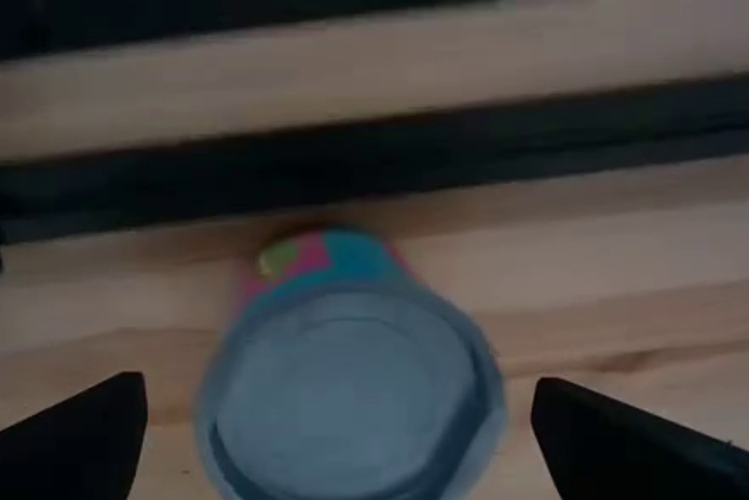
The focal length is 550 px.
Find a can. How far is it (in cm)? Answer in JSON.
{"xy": [354, 407], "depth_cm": 11.9}
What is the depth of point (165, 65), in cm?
14.1
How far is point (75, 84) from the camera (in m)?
0.141
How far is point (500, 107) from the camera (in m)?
0.145
